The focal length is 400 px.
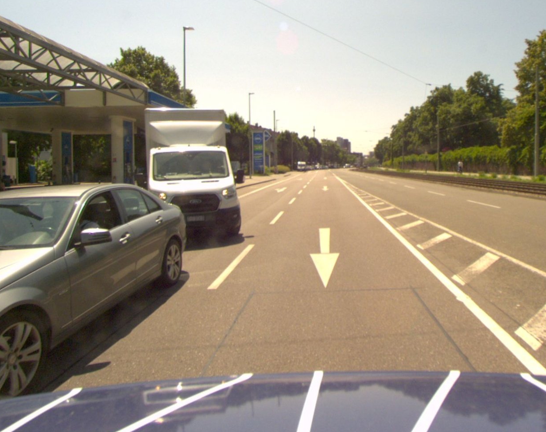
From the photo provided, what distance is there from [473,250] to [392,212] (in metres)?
6.13

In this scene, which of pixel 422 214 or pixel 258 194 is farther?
pixel 258 194

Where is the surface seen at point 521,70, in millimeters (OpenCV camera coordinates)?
(27867, -16116, 40548)

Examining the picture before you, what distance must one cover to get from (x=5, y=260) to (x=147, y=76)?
49678 mm

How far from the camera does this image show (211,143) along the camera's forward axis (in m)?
10.9

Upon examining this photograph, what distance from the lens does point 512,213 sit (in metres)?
12.3

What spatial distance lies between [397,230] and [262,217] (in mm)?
5257

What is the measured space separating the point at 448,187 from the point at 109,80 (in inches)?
843

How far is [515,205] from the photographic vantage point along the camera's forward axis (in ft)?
47.0

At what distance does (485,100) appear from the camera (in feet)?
217

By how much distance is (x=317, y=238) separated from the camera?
30.6ft

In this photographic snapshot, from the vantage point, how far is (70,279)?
373 centimetres

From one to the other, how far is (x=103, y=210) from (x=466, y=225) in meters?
8.85

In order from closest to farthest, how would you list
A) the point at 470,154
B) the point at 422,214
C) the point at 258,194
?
the point at 422,214 → the point at 258,194 → the point at 470,154

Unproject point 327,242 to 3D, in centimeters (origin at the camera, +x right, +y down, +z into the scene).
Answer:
(125, 56, 881)

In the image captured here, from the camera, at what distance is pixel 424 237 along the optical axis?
8.72 metres

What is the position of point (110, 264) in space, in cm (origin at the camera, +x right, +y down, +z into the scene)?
(-156, 45, 428)

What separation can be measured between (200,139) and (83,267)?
741 centimetres

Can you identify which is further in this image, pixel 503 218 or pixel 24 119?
pixel 24 119

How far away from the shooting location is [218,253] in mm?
8423

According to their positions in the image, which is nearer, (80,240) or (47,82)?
(80,240)

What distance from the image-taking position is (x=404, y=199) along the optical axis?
17408 millimetres

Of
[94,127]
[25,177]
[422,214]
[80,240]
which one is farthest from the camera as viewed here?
[25,177]
